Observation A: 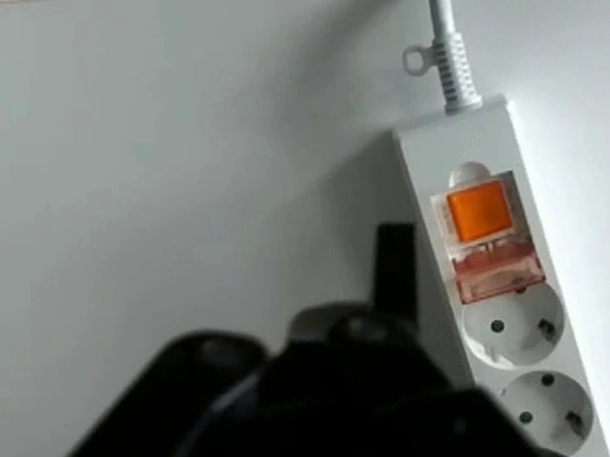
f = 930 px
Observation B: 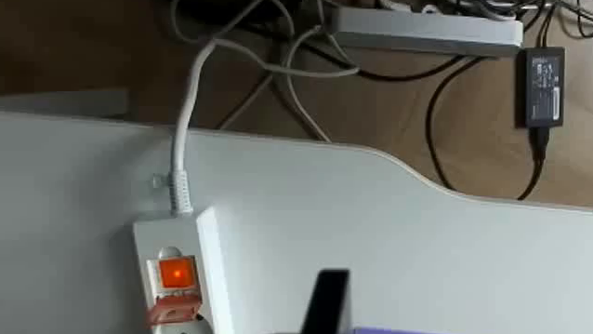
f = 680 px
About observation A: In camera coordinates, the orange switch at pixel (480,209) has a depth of 35.5 cm.
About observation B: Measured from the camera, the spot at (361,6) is 118.9 cm away.
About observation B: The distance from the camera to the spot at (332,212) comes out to 50.4 cm.
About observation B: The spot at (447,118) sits 121.8 cm from the camera.
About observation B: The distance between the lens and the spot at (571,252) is 48.8 cm.
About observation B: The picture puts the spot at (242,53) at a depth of 124.0 cm.
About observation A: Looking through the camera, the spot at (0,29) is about 40.2 cm away.
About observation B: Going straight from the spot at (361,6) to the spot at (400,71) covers 12.9 cm.
